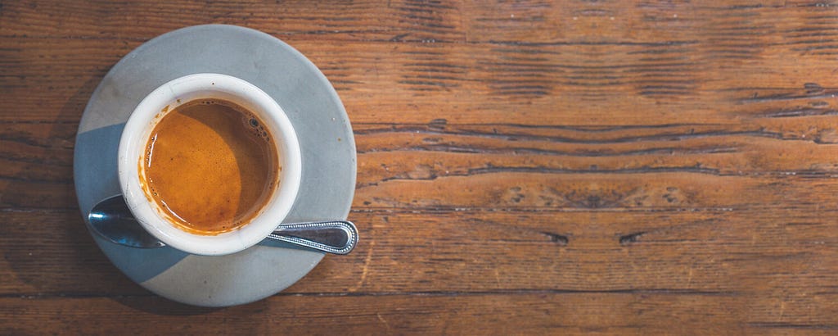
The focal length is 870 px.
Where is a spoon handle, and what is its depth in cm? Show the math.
Pixel: (319, 235)
Endpoints: (269, 234), (357, 238)
Apparent size = √((357 - 269)² + (238 - 234)²) = 88 px
True size ≈ 3.7 cm
Distance from the camera = focal length × true size / apparent size = 870 × 3.7 / 88 = 36.6 cm
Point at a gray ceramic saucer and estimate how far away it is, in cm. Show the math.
Pixel: (308, 125)
Endpoints: (209, 27), (235, 304)
Apparent size = √((235 - 209)² + (304 - 27)²) = 278 px
True size ≈ 11.7 cm
Distance from the camera = focal length × true size / apparent size = 870 × 11.7 / 278 = 36.6 cm
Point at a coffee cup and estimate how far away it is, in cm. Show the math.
Pixel: (209, 164)
Endpoints: (128, 120), (290, 206)
Apparent size = √((290 - 128)² + (206 - 120)²) = 183 px
True size ≈ 7.5 cm
Distance from the camera = focal length × true size / apparent size = 870 × 7.5 / 183 = 35.7 cm
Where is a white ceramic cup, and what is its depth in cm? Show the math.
Pixel: (186, 95)
Endpoints: (132, 113), (289, 209)
Apparent size = √((289 - 132)² + (209 - 113)²) = 184 px
True size ≈ 7.2 cm
Distance from the camera = focal length × true size / apparent size = 870 × 7.2 / 184 = 34.0 cm
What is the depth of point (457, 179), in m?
0.410
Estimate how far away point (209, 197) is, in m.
0.362
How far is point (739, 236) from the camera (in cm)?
41.7
